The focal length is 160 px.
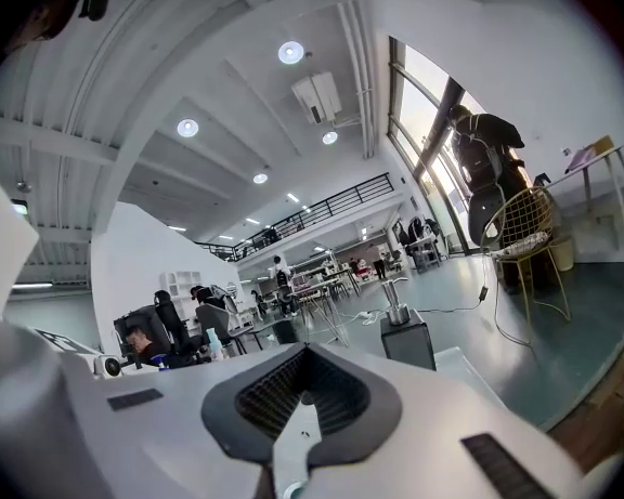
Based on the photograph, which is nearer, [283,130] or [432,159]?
[432,159]

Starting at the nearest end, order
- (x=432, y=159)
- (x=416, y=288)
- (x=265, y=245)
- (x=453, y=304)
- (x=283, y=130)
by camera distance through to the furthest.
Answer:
(x=453, y=304)
(x=416, y=288)
(x=432, y=159)
(x=283, y=130)
(x=265, y=245)

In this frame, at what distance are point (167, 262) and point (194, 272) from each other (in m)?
0.740

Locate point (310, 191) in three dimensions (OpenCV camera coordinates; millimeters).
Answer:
(-69, -2632, 7202)

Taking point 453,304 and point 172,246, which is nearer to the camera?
point 453,304

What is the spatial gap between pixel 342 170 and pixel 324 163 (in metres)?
0.819

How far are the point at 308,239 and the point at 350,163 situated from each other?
11.957 ft

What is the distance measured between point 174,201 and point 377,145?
27.706ft

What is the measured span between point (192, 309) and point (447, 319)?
4.528m

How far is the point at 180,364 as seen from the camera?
4.766 feet

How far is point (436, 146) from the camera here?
2716mm

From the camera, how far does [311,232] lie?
20.770 ft

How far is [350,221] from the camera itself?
602.7cm

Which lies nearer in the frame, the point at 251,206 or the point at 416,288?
the point at 416,288

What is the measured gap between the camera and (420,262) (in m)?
3.935

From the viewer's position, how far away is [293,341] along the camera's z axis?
0.270 m

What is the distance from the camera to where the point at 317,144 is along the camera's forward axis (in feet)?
19.199

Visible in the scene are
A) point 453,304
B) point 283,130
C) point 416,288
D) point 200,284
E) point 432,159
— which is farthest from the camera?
point 283,130

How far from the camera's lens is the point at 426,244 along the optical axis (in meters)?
3.748

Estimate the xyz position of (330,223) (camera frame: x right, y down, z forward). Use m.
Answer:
(0.710, -0.978, 6.116)

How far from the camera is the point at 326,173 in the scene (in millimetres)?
6759

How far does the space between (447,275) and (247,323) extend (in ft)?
17.224

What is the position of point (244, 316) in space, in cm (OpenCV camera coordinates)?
(-208.0, 203.6, 454.4)
